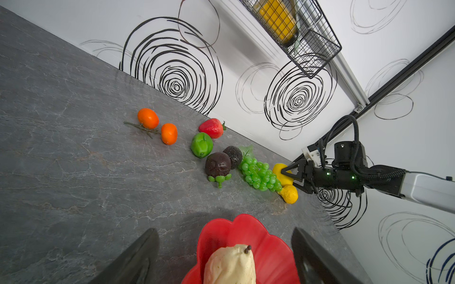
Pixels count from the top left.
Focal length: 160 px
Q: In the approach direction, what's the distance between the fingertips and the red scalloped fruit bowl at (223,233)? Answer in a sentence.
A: The axial distance from the jaws to the red scalloped fruit bowl at (223,233) is 0.102 m.
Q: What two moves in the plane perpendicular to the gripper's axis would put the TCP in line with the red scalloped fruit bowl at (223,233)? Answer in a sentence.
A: The in-plane displacement from the gripper axis to the red scalloped fruit bowl at (223,233) amounts to 0.002 m to the left and 0.138 m down.
